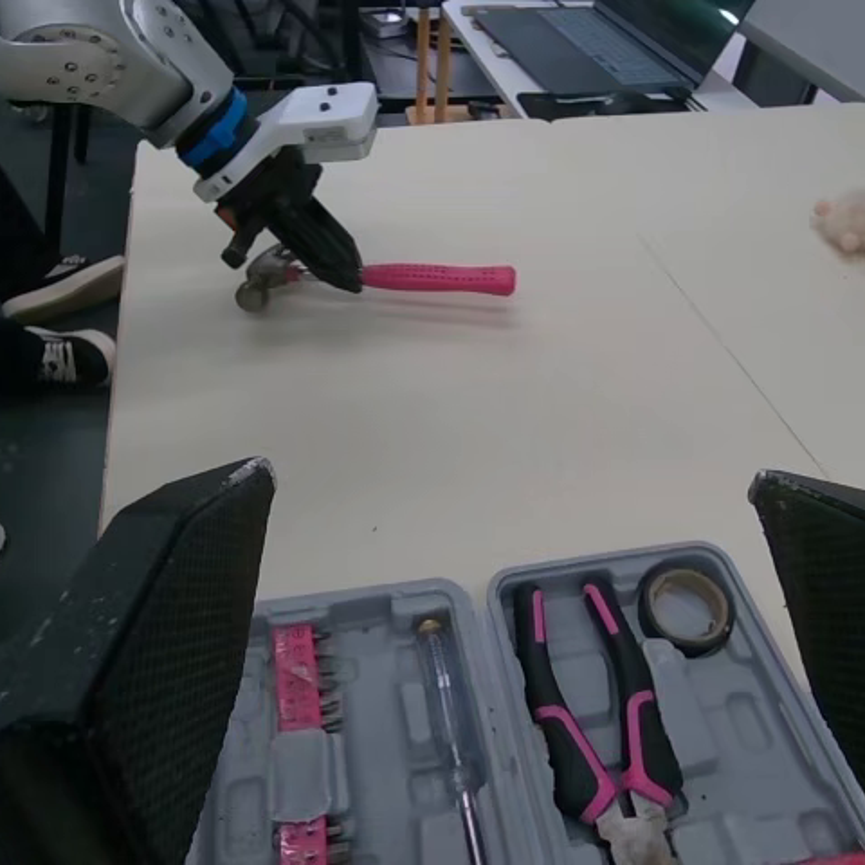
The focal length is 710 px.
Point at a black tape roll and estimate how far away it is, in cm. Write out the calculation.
Position in the image: (665, 577)
Edges: (641, 587), (729, 632)
Size in the image = √((729 - 641)² + (632 - 587)²) = 99 px
Real size ≈ 4.2 cm
Distance from the camera = focal length × real size / size in the image = 710 × 4.2 / 99 = 30.1 cm
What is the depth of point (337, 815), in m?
0.253
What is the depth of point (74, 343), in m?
1.293
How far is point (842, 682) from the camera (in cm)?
8.0
